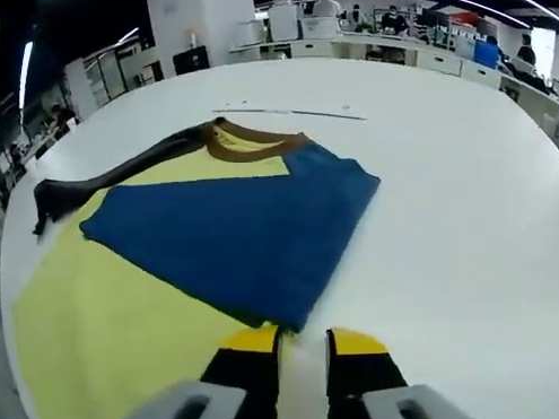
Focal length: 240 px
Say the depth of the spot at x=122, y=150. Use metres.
0.392 metres

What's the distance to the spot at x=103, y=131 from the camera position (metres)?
0.600 metres

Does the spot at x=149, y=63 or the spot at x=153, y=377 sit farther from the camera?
The spot at x=149, y=63

